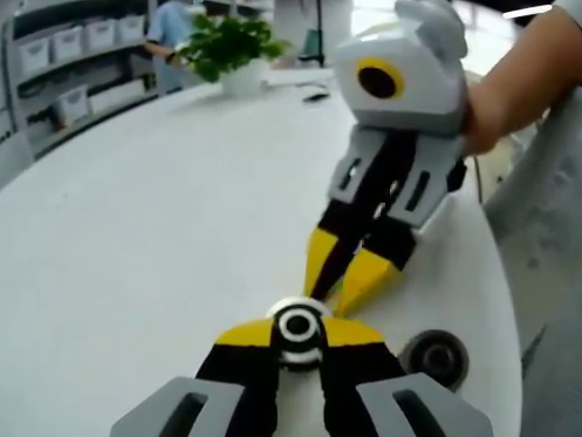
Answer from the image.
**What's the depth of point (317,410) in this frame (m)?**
Maybe 0.101 m.

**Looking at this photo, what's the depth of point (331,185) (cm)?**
That's 17.0 cm.

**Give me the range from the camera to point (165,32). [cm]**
118.2 cm from the camera.

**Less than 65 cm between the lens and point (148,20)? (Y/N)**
N

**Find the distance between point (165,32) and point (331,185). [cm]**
Looks like 182.9 cm.

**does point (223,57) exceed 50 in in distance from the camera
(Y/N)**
N

